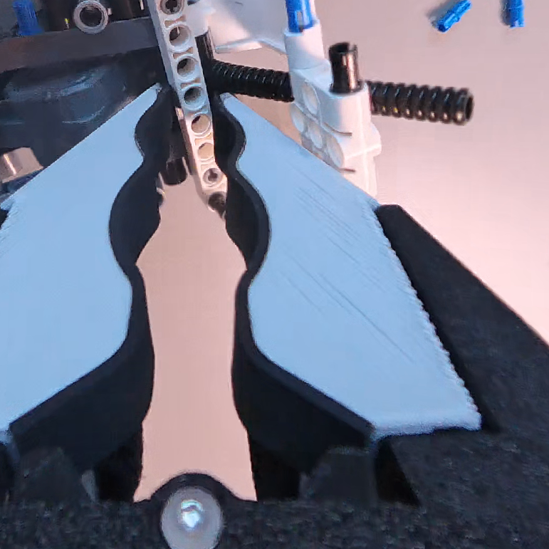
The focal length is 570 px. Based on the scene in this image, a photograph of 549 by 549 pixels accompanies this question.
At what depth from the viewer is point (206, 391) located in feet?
0.802

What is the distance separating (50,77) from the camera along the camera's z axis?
129 mm

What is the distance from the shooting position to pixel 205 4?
13.1cm

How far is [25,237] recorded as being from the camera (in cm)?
8.5

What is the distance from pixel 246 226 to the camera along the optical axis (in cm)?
10.6

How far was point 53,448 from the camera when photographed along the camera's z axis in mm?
67

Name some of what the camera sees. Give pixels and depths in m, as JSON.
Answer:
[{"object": "black hose", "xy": [414, 100], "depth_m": 0.115}]

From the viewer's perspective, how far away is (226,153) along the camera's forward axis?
121 mm

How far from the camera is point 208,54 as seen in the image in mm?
133
